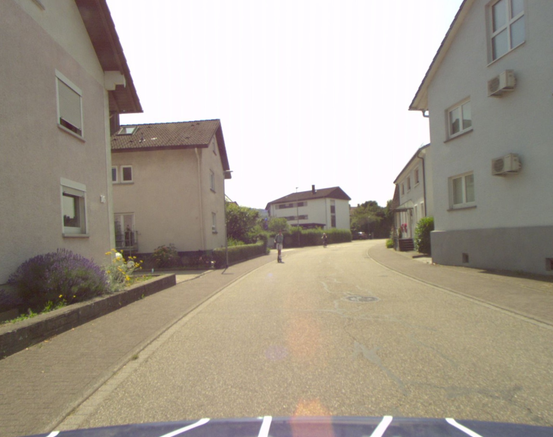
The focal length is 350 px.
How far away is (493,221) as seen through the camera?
39.8ft

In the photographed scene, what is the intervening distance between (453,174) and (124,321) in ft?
42.3

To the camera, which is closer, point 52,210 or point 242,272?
point 52,210

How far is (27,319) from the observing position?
6.22m

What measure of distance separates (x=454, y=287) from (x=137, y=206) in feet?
54.3

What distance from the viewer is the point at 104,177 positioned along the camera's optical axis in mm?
11037

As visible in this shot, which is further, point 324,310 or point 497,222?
point 497,222

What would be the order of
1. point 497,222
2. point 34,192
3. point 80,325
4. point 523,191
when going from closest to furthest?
point 80,325 < point 34,192 < point 523,191 < point 497,222

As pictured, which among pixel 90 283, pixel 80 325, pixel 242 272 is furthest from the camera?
pixel 242 272

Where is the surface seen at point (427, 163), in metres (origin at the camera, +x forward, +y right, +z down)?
(20.79, 8.58, -3.07)

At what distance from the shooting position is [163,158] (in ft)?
66.5

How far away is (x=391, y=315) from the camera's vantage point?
24.5 feet

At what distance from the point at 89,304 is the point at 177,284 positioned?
553 cm

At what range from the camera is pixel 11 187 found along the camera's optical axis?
683 centimetres

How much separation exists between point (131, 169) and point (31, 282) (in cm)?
1484

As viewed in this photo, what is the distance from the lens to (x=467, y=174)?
13.4m

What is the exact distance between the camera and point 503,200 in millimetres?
11701

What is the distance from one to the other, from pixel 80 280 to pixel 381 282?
960 cm

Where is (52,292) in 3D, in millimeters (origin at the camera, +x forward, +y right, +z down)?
(6351, -4141, 1374)

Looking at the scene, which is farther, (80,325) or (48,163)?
(48,163)

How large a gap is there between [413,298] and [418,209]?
51.8 ft

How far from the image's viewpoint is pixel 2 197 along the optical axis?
6.58 meters

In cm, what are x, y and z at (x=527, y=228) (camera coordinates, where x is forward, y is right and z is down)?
(1081, 747, 32)
